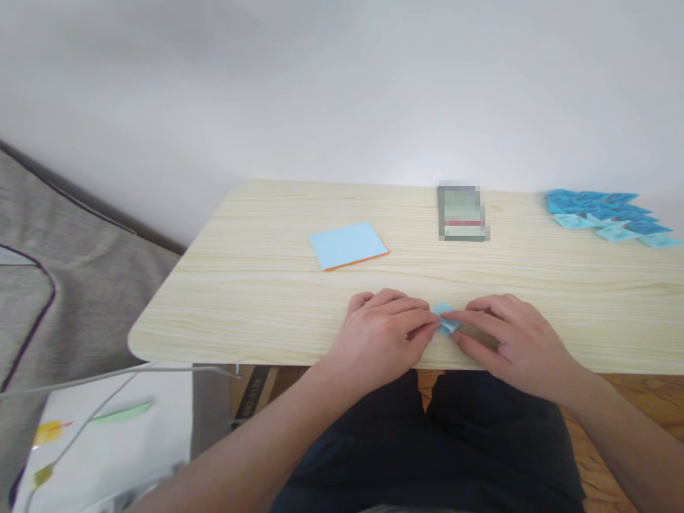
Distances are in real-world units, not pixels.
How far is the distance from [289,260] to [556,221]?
452 millimetres

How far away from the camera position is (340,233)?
0.37m

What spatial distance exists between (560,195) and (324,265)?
0.46 meters

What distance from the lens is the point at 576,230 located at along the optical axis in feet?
1.01

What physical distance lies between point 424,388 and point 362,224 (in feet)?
1.45

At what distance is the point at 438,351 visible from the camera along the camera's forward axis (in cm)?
24.4

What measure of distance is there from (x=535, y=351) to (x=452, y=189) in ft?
1.11

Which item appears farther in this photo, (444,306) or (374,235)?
(374,235)

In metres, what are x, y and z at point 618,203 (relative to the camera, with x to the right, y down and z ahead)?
(0.506, -0.132, 0.307)

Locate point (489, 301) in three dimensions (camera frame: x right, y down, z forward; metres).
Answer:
(0.167, 0.070, 0.227)

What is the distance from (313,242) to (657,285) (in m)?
0.54

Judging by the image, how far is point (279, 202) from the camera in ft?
1.45

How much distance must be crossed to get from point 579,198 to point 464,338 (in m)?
0.41

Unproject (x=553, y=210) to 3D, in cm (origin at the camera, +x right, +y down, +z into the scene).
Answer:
(37.5, -11.1, 32.8)

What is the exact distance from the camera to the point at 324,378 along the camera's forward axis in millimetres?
211

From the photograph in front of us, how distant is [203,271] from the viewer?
373 mm

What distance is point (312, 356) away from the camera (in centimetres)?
27.3

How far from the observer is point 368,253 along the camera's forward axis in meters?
0.34

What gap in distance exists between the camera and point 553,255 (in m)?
0.29

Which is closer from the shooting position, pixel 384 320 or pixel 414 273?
pixel 384 320

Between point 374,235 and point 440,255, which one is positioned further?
point 374,235
